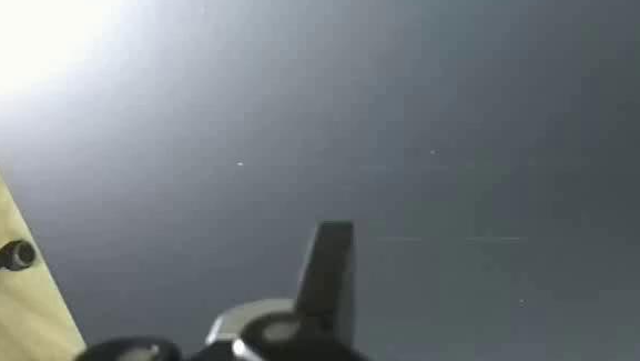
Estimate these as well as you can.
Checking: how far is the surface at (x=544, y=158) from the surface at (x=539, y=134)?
0.7 inches

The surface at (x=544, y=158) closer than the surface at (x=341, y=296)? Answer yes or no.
no

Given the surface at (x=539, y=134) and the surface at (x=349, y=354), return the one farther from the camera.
the surface at (x=539, y=134)

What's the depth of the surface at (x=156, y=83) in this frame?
22.9 inches

